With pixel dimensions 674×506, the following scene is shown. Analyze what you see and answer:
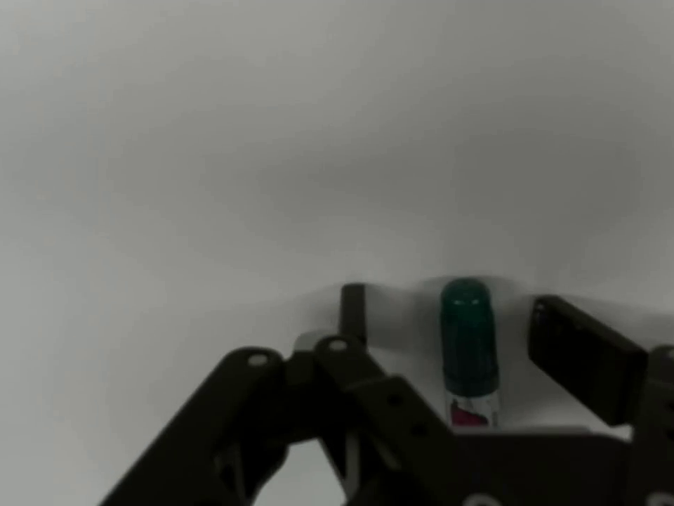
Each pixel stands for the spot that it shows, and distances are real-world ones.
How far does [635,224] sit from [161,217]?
0.487ft

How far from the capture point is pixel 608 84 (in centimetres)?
13.9

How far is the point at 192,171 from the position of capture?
16.5 cm

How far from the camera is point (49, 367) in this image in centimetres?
19.8

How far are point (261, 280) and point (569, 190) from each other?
101 mm

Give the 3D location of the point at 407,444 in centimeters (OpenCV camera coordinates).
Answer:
(1.2, 3.1, 8.3)

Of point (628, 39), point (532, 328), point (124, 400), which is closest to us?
point (628, 39)

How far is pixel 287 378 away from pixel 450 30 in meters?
0.102

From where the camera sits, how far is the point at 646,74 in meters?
0.137

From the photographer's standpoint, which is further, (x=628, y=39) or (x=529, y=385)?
(x=529, y=385)

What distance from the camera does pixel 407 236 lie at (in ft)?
0.531

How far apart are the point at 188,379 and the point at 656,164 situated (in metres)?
0.169

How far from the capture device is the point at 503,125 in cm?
14.7

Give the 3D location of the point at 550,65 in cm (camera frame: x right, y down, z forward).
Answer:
(5.9, -5.2, 14.0)

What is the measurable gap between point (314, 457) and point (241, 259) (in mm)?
80

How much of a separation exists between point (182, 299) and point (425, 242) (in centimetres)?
8.6

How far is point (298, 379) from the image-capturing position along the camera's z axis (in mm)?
119

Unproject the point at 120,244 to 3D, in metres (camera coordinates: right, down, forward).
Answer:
(-0.073, -0.003, 0.178)

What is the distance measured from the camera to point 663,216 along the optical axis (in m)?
0.148

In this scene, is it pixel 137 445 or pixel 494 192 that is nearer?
pixel 494 192

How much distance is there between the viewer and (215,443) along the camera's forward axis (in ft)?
0.300

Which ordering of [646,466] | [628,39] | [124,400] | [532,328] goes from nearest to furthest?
[646,466] < [628,39] < [532,328] < [124,400]
